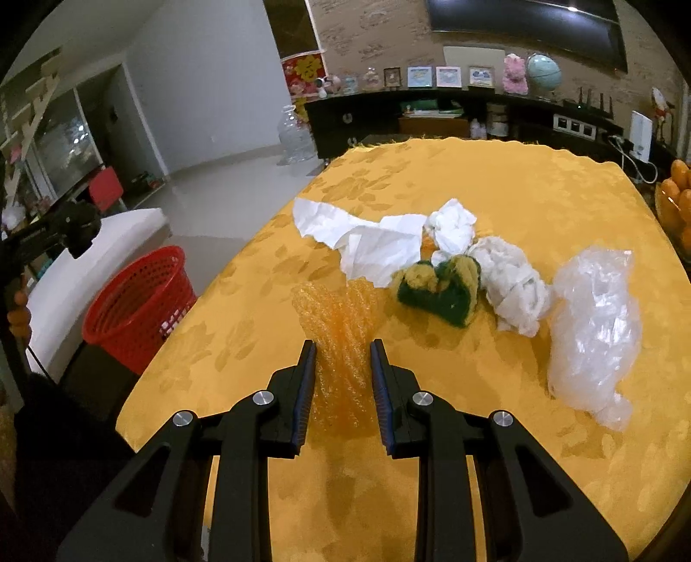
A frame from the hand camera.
Which of the spot at pixel (358, 458) or the spot at pixel (484, 290) is the shorter distance from the camera?
the spot at pixel (358, 458)
Depth to the spot at pixel (441, 298), please.
170mm
In this photo, does the spot at pixel (400, 468) lie less than 60mm from the point the shot was taken from? Answer yes or no.
no
Please report how much more distance separates the camera from the spot at pixel (177, 92) than from the spot at pixel (239, 376).
1673mm
camera to the spot at pixel (207, 158) distance pls
2444mm
